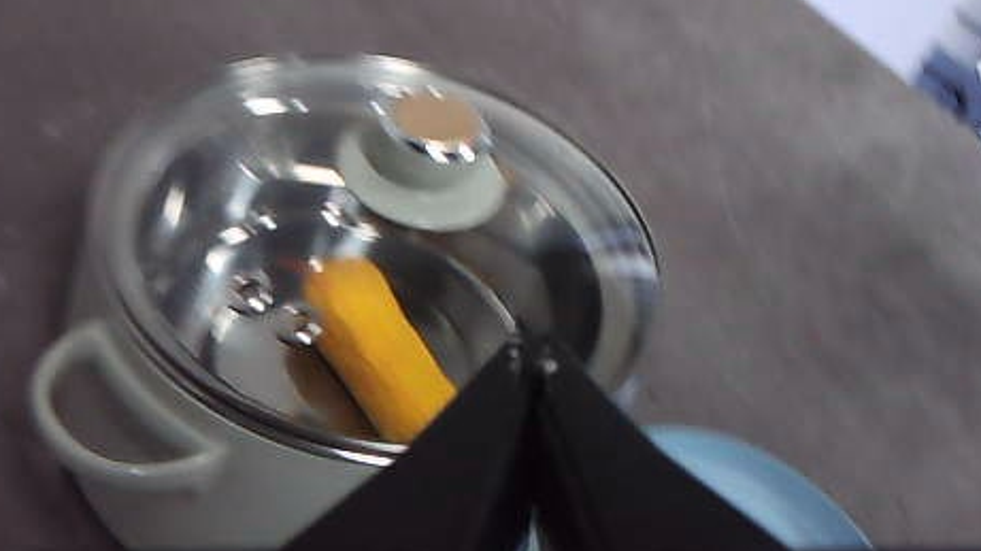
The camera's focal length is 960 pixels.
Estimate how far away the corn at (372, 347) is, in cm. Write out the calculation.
Physical span ≈ 4.0 cm
Edges: (334, 373), (409, 324)
Span in pixels = sqrt((409 - 334)^2 + (373 - 324)^2) = 90 px
Depth = focal length * physical span / span in pixels = 960 * 4.0 / 90 = 42.7 cm
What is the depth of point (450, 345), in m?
0.502
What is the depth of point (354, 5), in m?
0.822
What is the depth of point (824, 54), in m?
1.068
